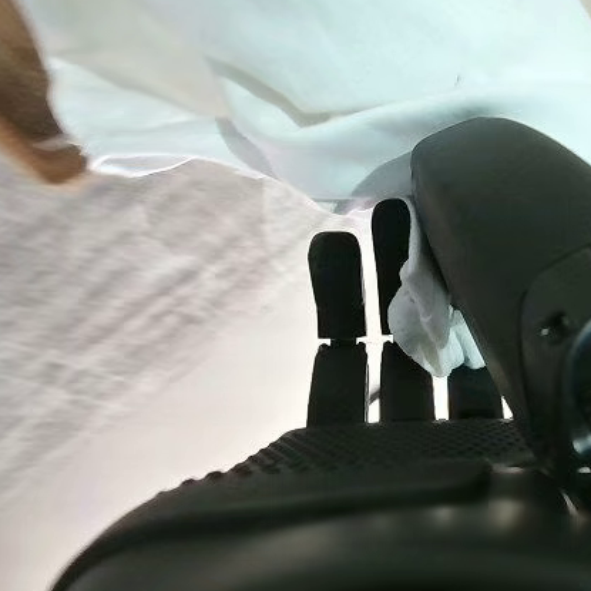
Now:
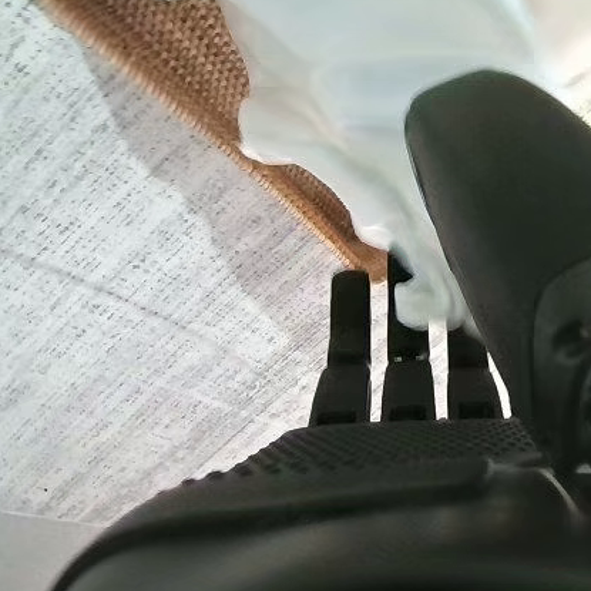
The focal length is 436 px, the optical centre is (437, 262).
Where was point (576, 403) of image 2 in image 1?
on the gripper
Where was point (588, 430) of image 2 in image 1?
on the gripper
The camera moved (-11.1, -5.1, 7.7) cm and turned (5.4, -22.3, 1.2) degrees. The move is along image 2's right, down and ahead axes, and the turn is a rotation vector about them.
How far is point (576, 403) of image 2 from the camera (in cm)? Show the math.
Same point in image 1: it moves with the camera, so can't triangulate
Estimated depth ≈ 5.0 cm
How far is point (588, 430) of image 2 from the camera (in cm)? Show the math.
Same point in image 1: it moves with the camera, so can't triangulate
Estimated depth ≈ 5.2 cm
